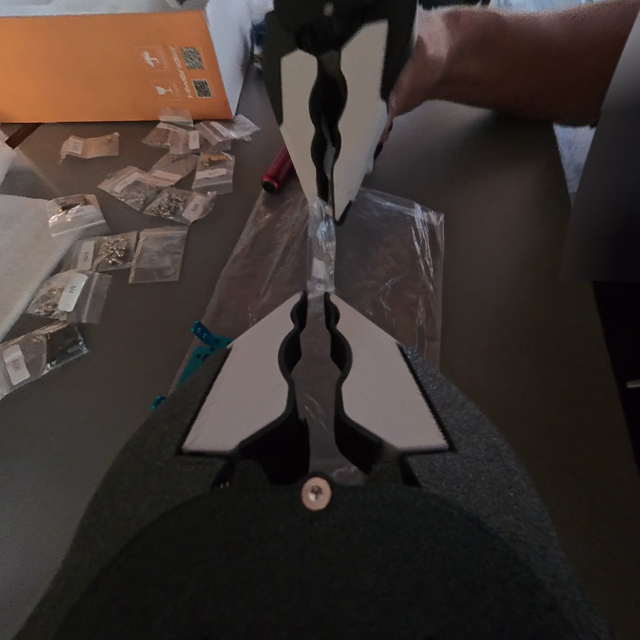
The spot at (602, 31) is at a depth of 23.1 cm.
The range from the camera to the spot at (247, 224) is 24.4 cm.
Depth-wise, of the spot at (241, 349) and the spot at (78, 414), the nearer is the spot at (241, 349).
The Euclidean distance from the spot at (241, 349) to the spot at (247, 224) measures 18.3 cm.
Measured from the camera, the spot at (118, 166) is 28.1 cm away.
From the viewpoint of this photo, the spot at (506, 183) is 26.4 cm away.
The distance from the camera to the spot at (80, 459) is 16.4 cm.
